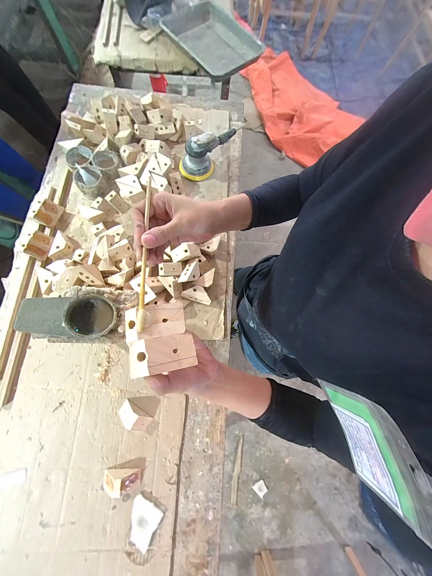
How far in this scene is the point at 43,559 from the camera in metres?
0.437

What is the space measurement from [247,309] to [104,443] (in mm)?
485

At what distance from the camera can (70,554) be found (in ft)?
1.440

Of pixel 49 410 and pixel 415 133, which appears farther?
pixel 49 410

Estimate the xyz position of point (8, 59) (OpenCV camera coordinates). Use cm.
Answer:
(-115.9, -127.6, 108.8)

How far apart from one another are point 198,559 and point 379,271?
71.3cm

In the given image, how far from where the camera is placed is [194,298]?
555 mm

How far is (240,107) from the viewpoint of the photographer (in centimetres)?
78.4

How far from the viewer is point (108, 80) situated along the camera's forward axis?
165.5 cm

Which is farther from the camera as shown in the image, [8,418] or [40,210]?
[40,210]

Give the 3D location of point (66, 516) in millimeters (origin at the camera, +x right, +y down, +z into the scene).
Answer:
(-346, 529, 452)

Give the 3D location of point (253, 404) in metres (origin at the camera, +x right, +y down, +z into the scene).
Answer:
(0.057, 0.176, 0.296)

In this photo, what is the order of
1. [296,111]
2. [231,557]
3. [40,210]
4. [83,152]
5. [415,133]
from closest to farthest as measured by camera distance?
[415,133]
[40,210]
[83,152]
[231,557]
[296,111]

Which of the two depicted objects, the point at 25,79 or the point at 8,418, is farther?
the point at 25,79

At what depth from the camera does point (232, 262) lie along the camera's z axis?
618 mm

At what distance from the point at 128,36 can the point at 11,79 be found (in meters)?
0.834

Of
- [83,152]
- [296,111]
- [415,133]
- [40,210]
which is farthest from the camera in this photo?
[296,111]

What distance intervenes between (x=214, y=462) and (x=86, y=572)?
1.113 ft

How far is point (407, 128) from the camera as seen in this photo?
0.172 meters

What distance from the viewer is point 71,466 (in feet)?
1.542

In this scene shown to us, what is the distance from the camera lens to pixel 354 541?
1.106 meters

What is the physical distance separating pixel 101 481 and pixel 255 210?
2.288 ft

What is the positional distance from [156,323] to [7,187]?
1.723 metres
